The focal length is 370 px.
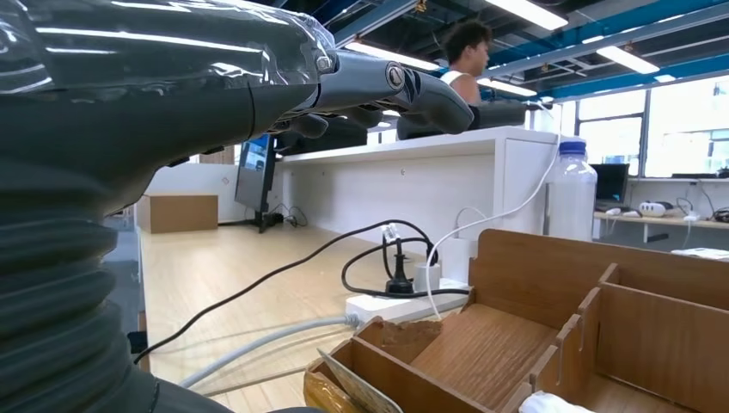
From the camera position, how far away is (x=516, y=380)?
0.654 feet
